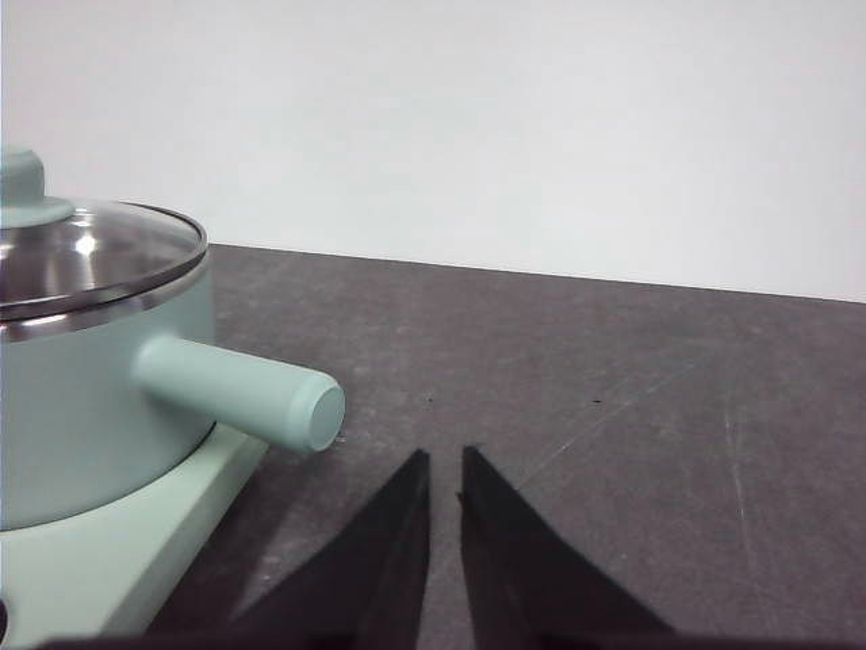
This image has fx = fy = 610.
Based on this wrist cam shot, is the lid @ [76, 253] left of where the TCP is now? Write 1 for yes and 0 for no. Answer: 1
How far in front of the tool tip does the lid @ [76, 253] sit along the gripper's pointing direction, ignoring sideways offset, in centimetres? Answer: Looks like 15.9 centimetres.
